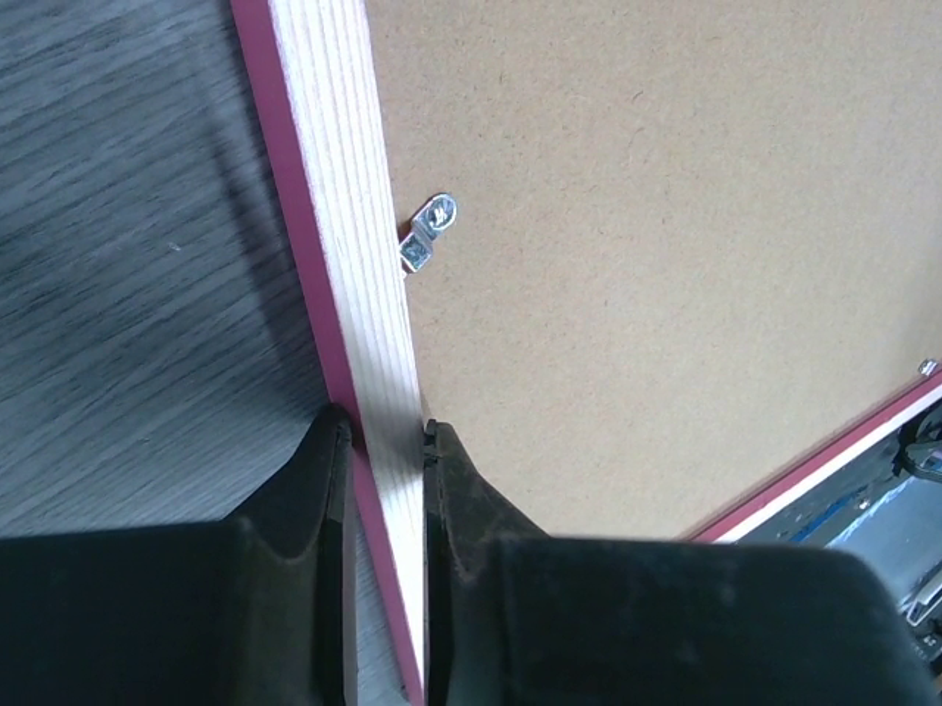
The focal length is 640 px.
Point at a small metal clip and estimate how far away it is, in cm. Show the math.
Location: (429, 233)
Opposite edges: (403, 265), (449, 194)
Span in the image = sqrt((449 - 403)^2 + (265 - 194)^2) = 85 px
True span: about 1.8 cm
Depth = focal length * true span / span in the image = 640 * 1.8 / 85 = 13.6 cm
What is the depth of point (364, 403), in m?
0.148
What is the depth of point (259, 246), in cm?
12.3
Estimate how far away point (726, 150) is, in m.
0.180
